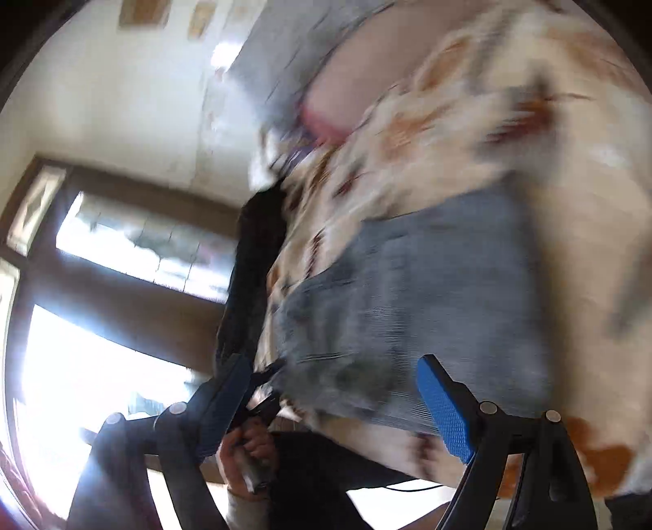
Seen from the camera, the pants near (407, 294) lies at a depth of 22.3 cm.
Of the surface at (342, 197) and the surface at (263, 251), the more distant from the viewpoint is the surface at (263, 251).
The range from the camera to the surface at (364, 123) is 52.1 cm.
